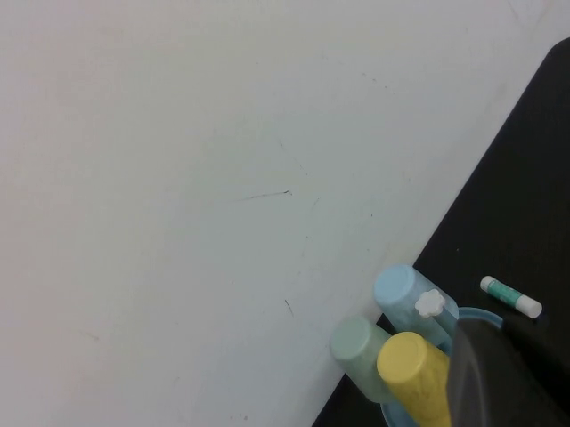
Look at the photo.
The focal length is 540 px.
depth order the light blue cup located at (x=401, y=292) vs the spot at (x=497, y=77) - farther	The spot at (x=497, y=77).
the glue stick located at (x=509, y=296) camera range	27.4 in.
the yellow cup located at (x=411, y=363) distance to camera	21.3 in.
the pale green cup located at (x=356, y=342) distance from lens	23.6 in.
